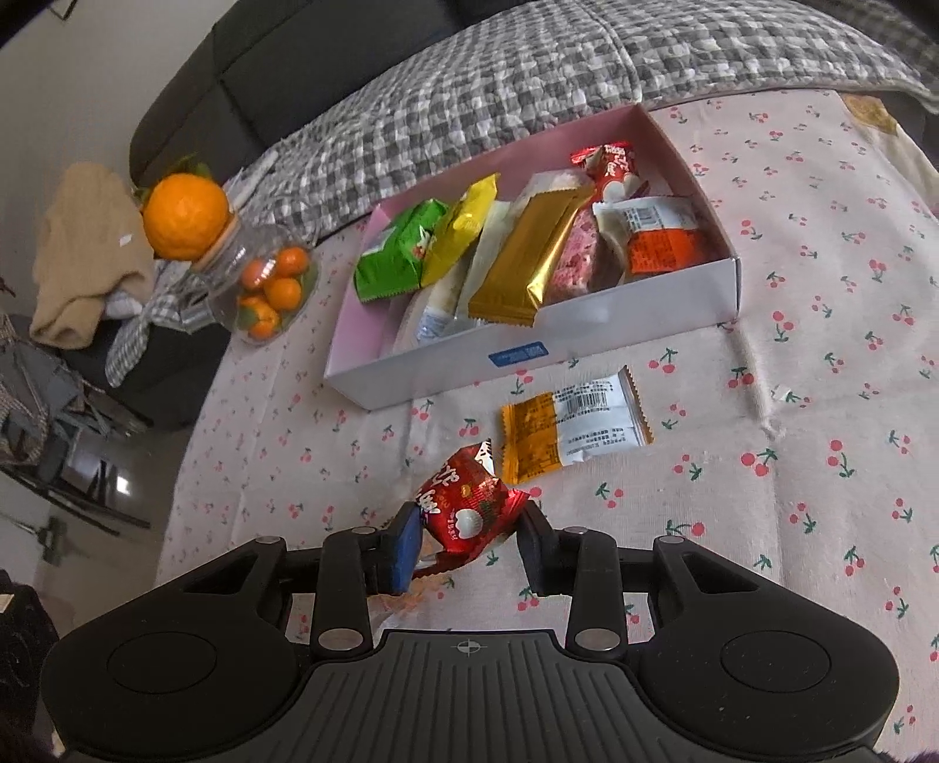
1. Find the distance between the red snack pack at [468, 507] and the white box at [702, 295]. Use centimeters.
Around 15.1 cm.
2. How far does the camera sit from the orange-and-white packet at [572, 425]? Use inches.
Around 7.9 in.
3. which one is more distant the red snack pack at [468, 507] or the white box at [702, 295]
The white box.
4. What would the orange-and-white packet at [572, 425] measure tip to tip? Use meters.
Around 0.072 m.
